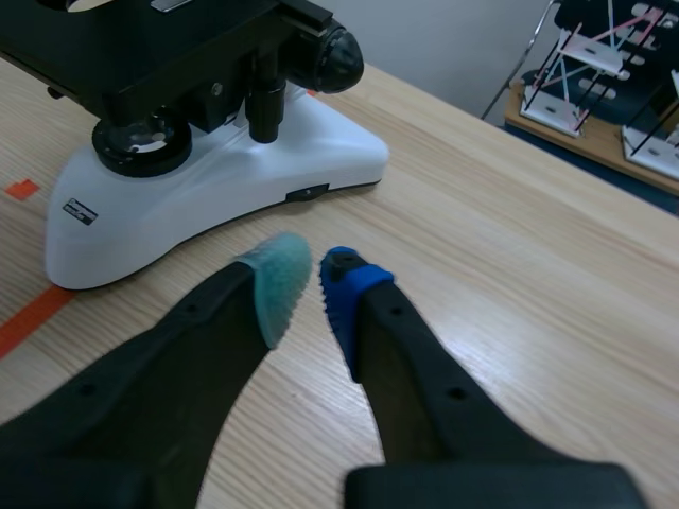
### Report the depth value at the spot at (48,306).
A) 11.6 inches B) 6.8 inches C) 2.4 inches D) 4.0 inches
A

### Less than 5 inches from the camera: is that where the spot at (127,192) is?
A) Yes B) No
B

### For this image, determine the depth of the spot at (41,169).
A) 14.1 inches B) 7.4 inches
A

### Verify: the spot at (313,469) has smaller depth from the camera than the spot at (572,79).
A) Yes B) No
A

### How far does the spot at (380,180) lie from the point of view of this shot?
A) 7.1 inches B) 10.9 inches C) 17.0 inches
C

